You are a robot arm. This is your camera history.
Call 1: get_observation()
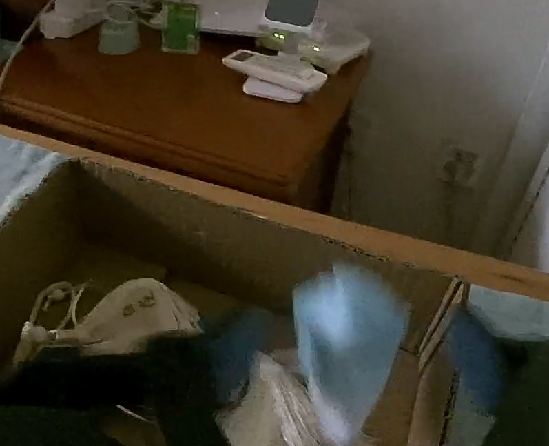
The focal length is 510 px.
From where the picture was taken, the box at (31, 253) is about 25 centimetres away.
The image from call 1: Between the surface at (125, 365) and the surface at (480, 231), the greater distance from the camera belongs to the surface at (480, 231).
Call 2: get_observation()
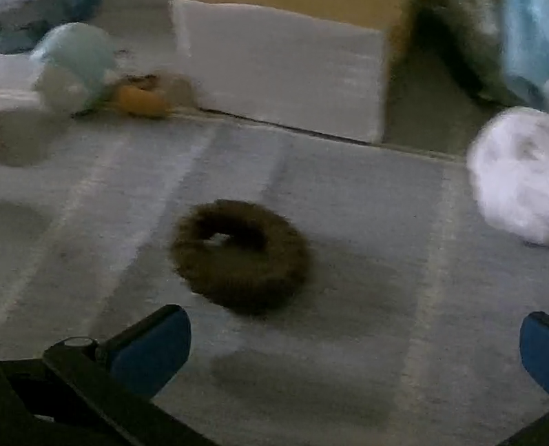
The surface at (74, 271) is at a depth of 19 centimetres.
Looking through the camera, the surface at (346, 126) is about 21 centimetres away.
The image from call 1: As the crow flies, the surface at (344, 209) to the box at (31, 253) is 80 centimetres.
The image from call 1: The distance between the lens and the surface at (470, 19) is 70 centimetres.
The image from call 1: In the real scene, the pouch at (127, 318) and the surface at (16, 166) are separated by 21 centimetres, point to point.
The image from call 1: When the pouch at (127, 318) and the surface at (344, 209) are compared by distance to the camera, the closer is the pouch at (127, 318).
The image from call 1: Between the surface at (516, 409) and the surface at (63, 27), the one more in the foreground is the surface at (516, 409).
